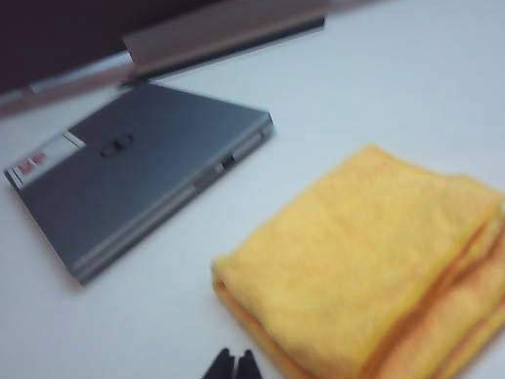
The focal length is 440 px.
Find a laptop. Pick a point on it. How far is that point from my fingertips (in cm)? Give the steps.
Where the fingertips would meet: at (237, 367), depth ~ 9.6 cm
Laptop: at (113, 176), depth ~ 45.5 cm
Ahead = object depth - fingertip depth = 45.5 - 9.6 = 35.9 cm
Right of the fingertips ~ -16.0 cm
Down from the fingertips ~ -5.6 cm
Straight-line distance = sqrt(ahead**2 + right**2 + down**2) = sqrt(35.9**2 + (-16.0)**2 + (-5.6)**2) = 39.7 cm
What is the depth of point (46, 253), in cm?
42.8
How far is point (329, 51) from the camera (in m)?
0.55
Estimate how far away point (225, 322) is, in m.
0.28
